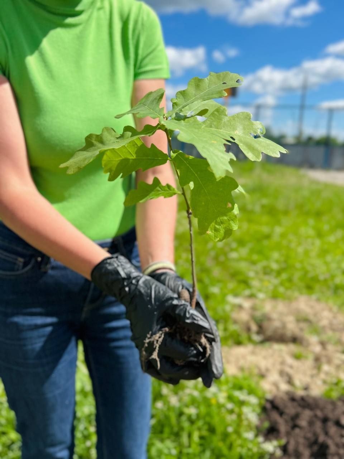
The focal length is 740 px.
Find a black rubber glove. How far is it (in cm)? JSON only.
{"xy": [153, 318], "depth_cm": 114.4}
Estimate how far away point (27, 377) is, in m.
1.267
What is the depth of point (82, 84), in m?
1.198
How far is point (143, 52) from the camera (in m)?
1.237
